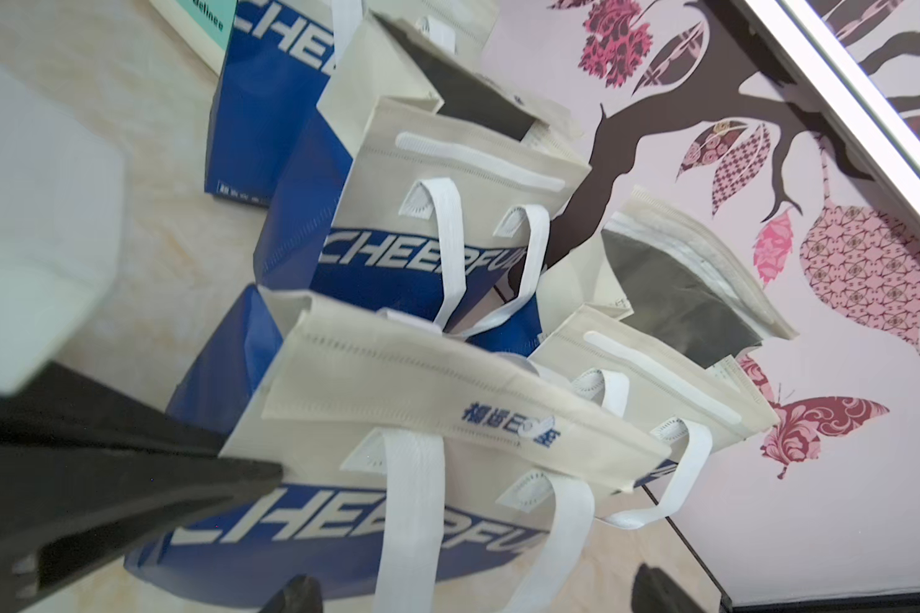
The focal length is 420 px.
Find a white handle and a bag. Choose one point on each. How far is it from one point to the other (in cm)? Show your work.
White handle: pixel (538, 215), depth ≈ 32.4 cm
Bag: pixel (460, 179), depth ≈ 28.9 cm
Difference across the image ≈ 6.1 cm
Depth difference = 32.4 - 28.9 = 3.5 cm
Total distance = √(difference across the image² + depth difference²) = √(6.1² + 3.5²) = 7.0 cm
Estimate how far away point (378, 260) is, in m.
0.323
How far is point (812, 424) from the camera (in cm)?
51.5
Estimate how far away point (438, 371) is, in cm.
14.4
